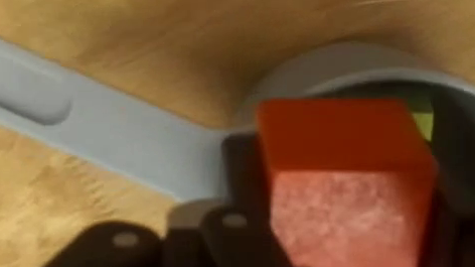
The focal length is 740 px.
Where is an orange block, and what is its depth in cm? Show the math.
Position in the image: (348, 160)
Endpoints: (271, 197), (431, 197)
Size in the image = 431 - 271 = 160 px
True size: about 3.1 cm
Distance from the camera = focal length * true size / size in the image = 740 * 3.1 / 160 = 14.3 cm
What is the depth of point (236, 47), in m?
0.220
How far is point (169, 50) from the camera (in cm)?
21.8
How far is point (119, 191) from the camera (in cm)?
23.3
